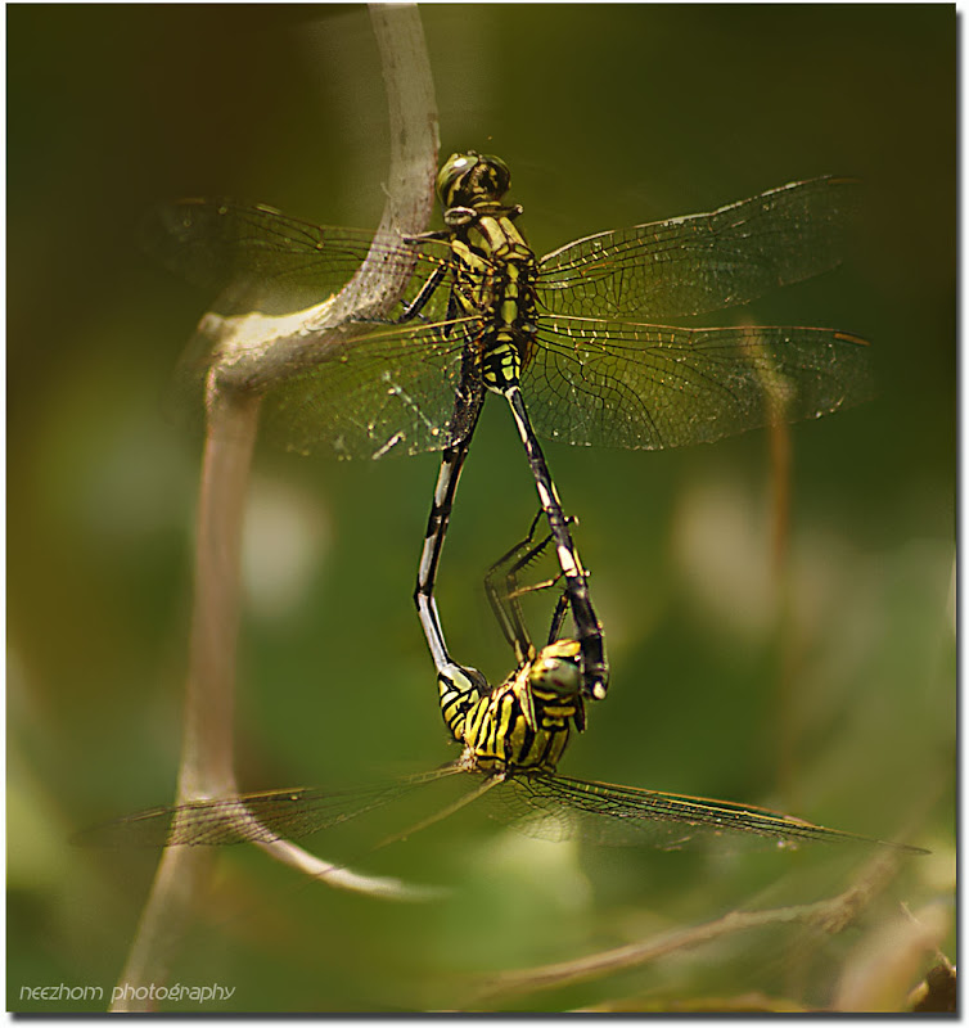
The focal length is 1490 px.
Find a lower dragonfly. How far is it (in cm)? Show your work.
Position in the image: (490, 766)
Edges: (79, 837), (920, 850)
Apparent size = sqrt((920 - 79)^2 + (850 - 837)^2) = 841 px
True size: about 6.8 cm
Depth = focal length * true size / apparent size = 1490 * 6.8 / 841 = 12.0 cm
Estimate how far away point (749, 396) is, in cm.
11.9
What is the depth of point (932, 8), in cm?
12.6
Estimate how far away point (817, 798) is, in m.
0.126
